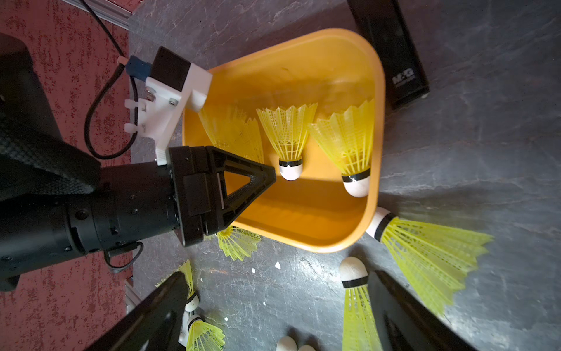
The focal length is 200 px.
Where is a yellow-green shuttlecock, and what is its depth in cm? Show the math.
Position in the image: (283, 123)
Edge pixels: (287, 108), (294, 179)
Apparent span = √((294 - 287)² + (179 - 108)²) = 71 px
Actual span ≈ 7.3 cm
Distance = focal length · actual span / apparent span = 200 · 7.3 / 71 = 20.6 cm
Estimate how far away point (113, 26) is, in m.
0.555
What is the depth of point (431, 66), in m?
0.165
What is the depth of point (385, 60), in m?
0.152
